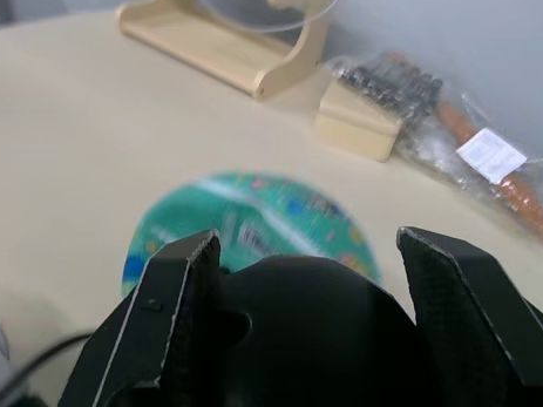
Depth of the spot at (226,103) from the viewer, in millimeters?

633

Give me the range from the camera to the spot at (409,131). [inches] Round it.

23

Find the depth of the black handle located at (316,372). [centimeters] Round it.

7

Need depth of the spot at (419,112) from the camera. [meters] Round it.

0.59

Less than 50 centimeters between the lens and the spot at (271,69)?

no

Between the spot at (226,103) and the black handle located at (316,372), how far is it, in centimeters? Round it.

59

